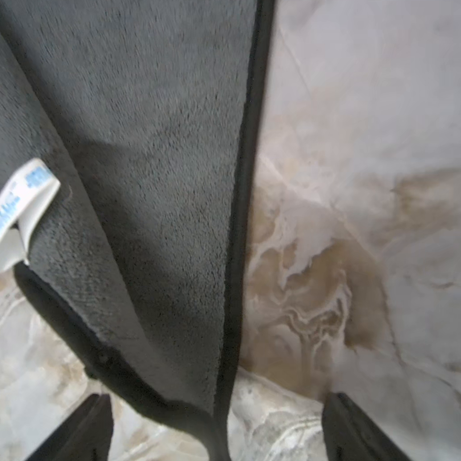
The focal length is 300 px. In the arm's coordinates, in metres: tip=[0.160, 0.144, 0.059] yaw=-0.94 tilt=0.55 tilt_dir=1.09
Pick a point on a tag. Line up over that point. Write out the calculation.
Tag: pixel (27, 193)
Where the gripper would land: (246, 357)
Error right in the picture ≈ -0.074 m
Error up in the picture ≈ 0.066 m
Picture right, in the arm's axes = (cos(yaw), sin(yaw)) = (cos(-0.94), sin(-0.94)) = (0.590, -0.808)
Picture up, in the arm's axes = (-sin(yaw), cos(yaw)) = (0.808, 0.590)
Move = error right · picture right + error up · picture up = -0.074 · (0.590, -0.808) + 0.066 · (0.808, 0.590) = (0.010, 0.099) m
Goal = tip + move = (0.160, 0.144) + (0.010, 0.099) = (0.170, 0.243) m
Distance to move = √(0.010² + 0.099²) = 0.100 m
Already lined up (within 0.02 m)? 0.100 ≥ 0.02, so no
